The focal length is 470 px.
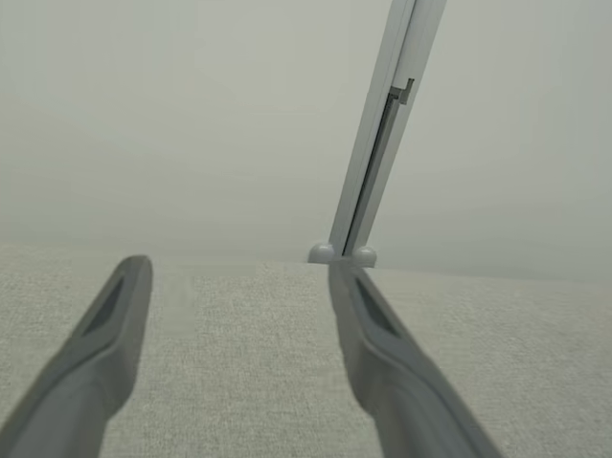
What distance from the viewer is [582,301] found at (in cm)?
46.3

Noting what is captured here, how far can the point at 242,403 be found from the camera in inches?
10.14

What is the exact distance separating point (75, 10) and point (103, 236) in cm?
30.6

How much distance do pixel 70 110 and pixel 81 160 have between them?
68 mm

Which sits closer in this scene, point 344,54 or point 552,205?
point 344,54

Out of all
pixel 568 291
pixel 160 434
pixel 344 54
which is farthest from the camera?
pixel 344 54

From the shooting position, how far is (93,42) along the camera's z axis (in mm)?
557

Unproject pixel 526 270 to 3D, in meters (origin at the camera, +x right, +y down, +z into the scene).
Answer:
(0.383, 0.072, 0.863)

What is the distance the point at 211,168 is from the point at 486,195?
1.423 feet

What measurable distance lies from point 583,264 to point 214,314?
0.781m

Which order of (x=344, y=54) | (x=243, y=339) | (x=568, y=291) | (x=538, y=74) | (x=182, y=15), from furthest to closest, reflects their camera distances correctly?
(x=538, y=74) → (x=344, y=54) → (x=182, y=15) → (x=568, y=291) → (x=243, y=339)

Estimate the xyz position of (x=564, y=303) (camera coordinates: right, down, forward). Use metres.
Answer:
(0.235, 0.068, 0.451)

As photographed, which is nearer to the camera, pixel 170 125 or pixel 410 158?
pixel 170 125

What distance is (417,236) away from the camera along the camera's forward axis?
2.587 ft

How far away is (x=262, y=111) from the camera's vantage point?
0.640 metres

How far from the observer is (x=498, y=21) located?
2.136ft

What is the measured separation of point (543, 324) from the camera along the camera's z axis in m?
0.405

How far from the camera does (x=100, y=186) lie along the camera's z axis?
0.639 m

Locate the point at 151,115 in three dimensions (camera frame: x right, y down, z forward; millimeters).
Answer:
(-204, -152, 610)

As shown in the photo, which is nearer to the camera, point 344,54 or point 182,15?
point 182,15

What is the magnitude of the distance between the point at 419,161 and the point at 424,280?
0.327m

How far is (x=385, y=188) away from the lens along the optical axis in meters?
0.738

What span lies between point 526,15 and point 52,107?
0.635 m
